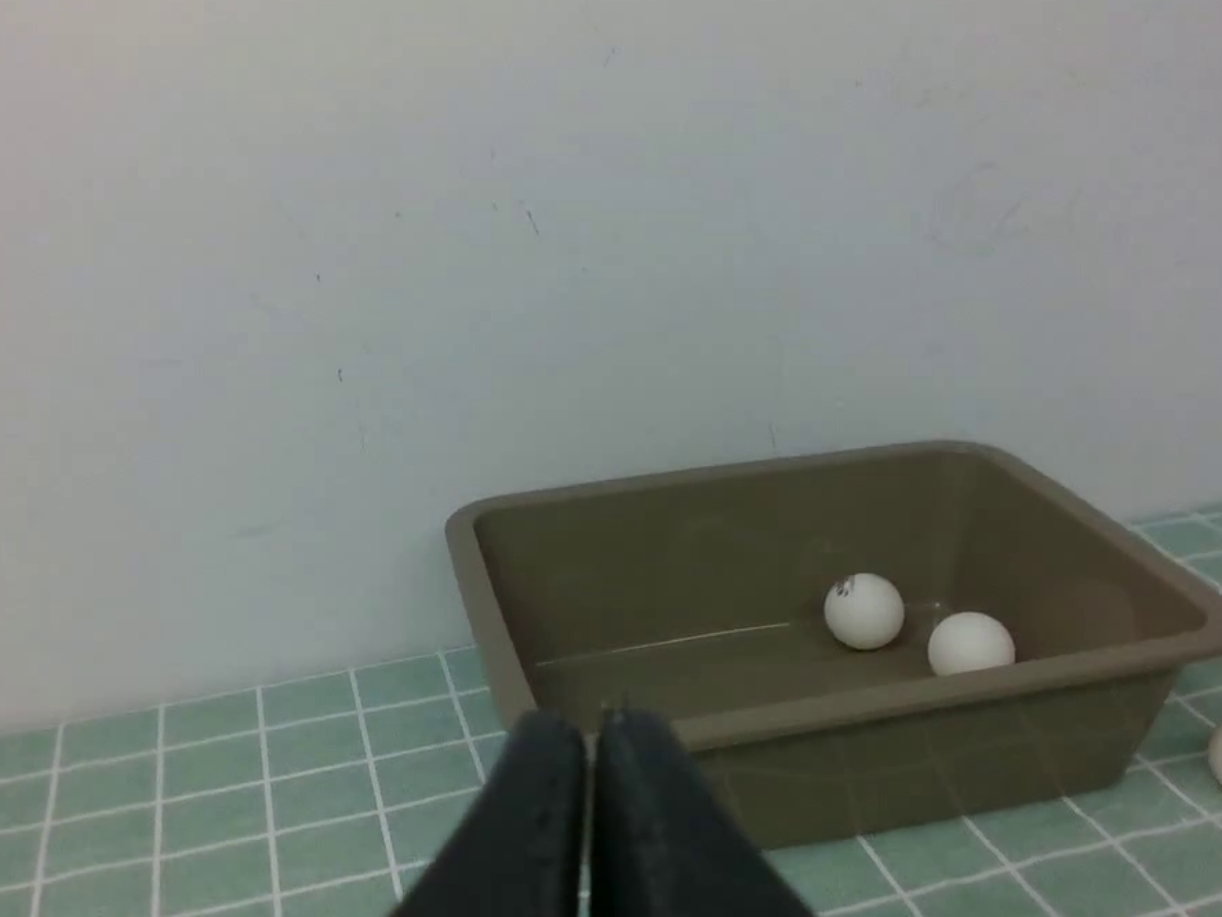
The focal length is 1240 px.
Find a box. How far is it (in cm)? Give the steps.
Position in the image: (504, 640)
Endpoints: (493, 694), (1218, 590)
Span in the image = √((1218 - 493)² + (694 - 590)²) = 732 px
Actual span ≈ 30.7 cm
Depth = focal length · actual span / span in the image = 1240 · 30.7 / 732 = 52.0 cm
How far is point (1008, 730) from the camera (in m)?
0.494
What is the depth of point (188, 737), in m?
0.611
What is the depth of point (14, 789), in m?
0.579
